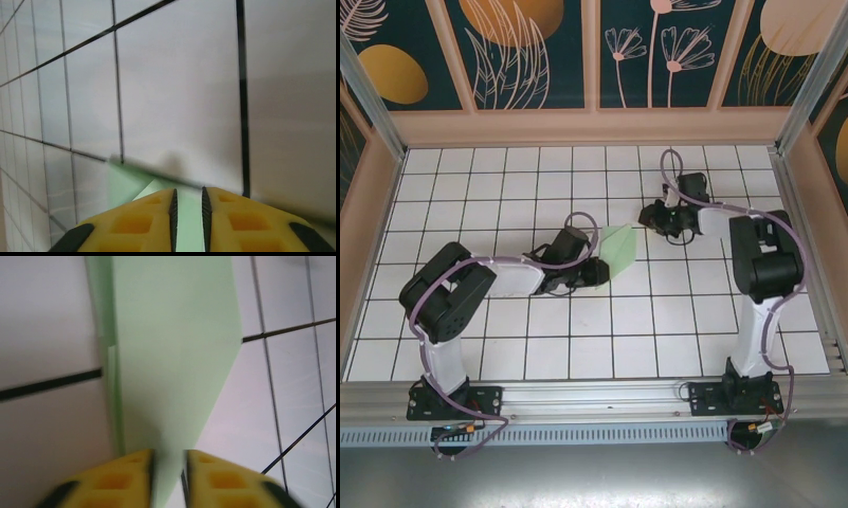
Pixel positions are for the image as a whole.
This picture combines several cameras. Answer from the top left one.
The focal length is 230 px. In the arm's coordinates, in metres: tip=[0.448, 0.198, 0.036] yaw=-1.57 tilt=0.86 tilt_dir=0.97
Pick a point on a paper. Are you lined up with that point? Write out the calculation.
Paper: pixel (124, 182)
Going straight down, the gripper lands at: (221, 186)
Error right in the image ~ -0.086 m
Error up in the image ~ -0.015 m
Image right, in the arm's axes = (cos(yaw), sin(yaw)) = (cos(-1.57), sin(-1.57)) = (0.001, -1.000)
Image up, in the arm's axes = (-sin(yaw), cos(yaw)) = (1.000, 0.001)
Move = error right * image right + error up * image up = -0.086 * (0.001, -1.000) + (-0.015) * (1.000, 0.001) = (-0.015, 0.086) m
New position = tip + move = (0.448, 0.198) + (-0.015, 0.086) = (0.433, 0.284) m
Length of the move = sqrt((-0.015)**2 + 0.086**2) = 0.087 m
Lined up (within 0.02 m)? 0.087 >= 0.02, so no
